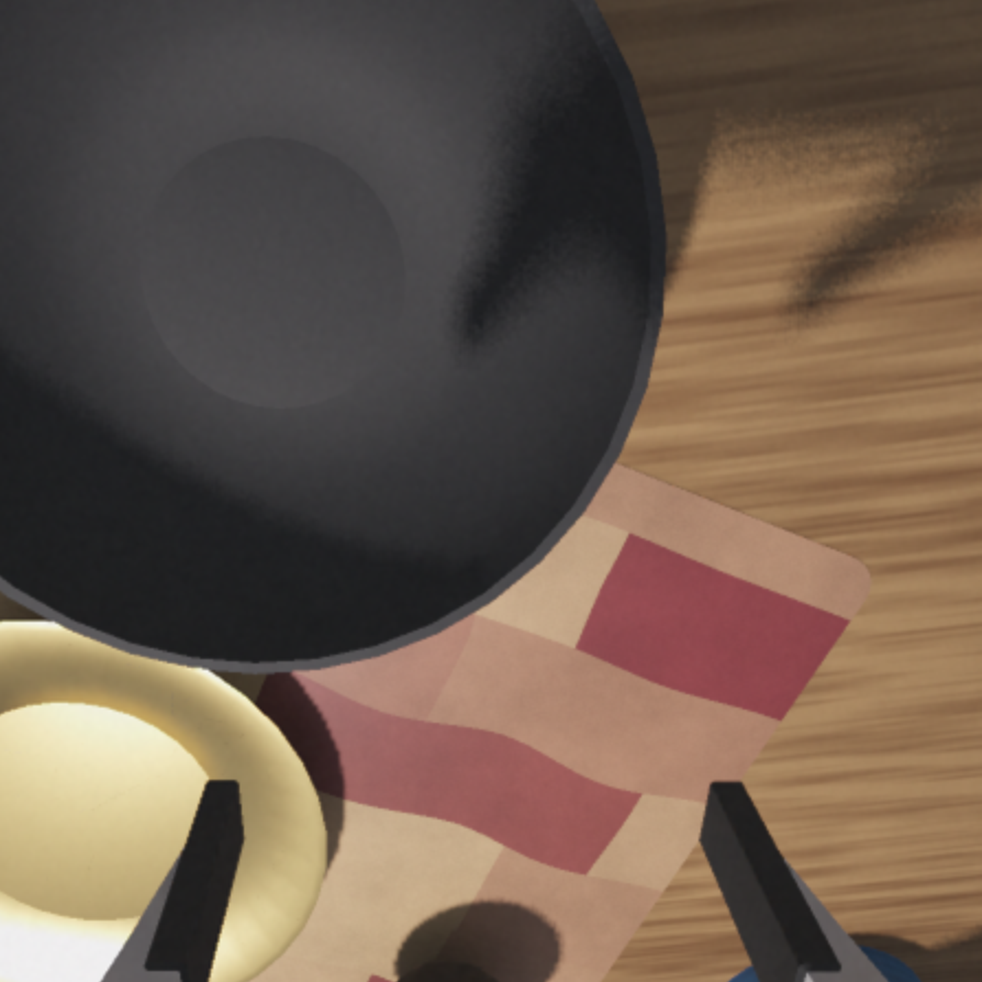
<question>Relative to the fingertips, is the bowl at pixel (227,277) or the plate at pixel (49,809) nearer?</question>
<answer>bowl</answer>
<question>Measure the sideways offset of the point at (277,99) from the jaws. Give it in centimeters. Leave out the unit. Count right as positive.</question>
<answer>-4.1</answer>
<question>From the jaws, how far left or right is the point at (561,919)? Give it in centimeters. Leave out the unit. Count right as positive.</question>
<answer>+4.6</answer>
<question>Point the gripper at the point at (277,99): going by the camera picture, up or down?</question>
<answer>up</answer>
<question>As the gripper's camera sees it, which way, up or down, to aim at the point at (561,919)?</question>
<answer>down</answer>
